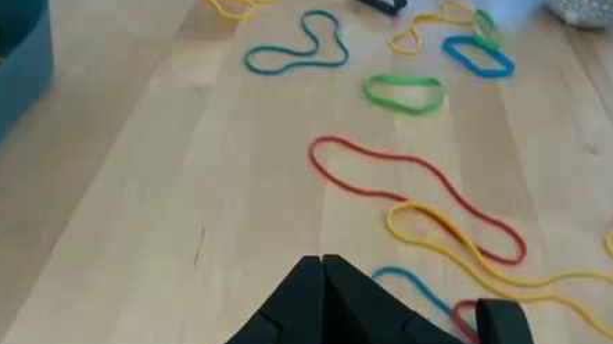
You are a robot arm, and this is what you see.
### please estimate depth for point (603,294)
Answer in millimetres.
277 millimetres

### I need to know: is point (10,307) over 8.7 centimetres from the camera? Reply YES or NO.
YES

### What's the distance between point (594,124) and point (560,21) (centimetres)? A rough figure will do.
18 centimetres

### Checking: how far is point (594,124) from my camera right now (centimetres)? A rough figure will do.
40 centimetres

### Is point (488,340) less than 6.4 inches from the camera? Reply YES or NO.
NO

